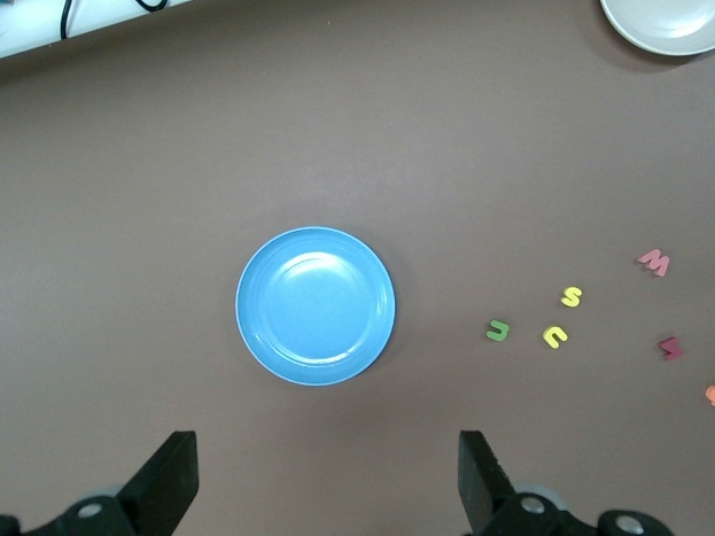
- Camera distance of the surface at (80, 139) in centimeters? Reply in plain English.
- The depth of the surface at (80, 139) is 58.1cm.
- What's the depth of the surface at (367, 228) in this frame in centimeters? Reply in plain English.
- The scene depth at the surface at (367, 228) is 56.7cm.
- From the camera, how far is the surface at (520, 327) in centimeters? Reply in plain English.
- The range from the camera to the surface at (520, 327) is 56.3cm.
- In the actual world, the surface at (80, 139) is how far from the surface at (490, 319) in centimeters? Reply in plain English.
- A straight line from the surface at (80, 139) to the surface at (490, 319) would be 58.2cm long.
- If you stretched a string from the surface at (311, 519) straight to the surface at (367, 228), how long would it be in centimeters? Reply in plain English.
- The straight-line distance between the surface at (311, 519) and the surface at (367, 228) is 39.2cm.
- What's the straight distance from the surface at (23, 37) over to the surface at (520, 327) in centimeters? Reply in plain English.
- A string stretched from the surface at (23, 37) to the surface at (520, 327) would measure 73.7cm.
- depth from camera for the surface at (311, 519)
Give it in centimeters. Reply in plain English.
- The range from the camera to the surface at (311, 519) is 58.5cm.
- Depth estimate for the surface at (469, 94), please. Give it in centimeters. Reply in plain English.
- The image puts the surface at (469, 94) at a depth of 55.5cm.
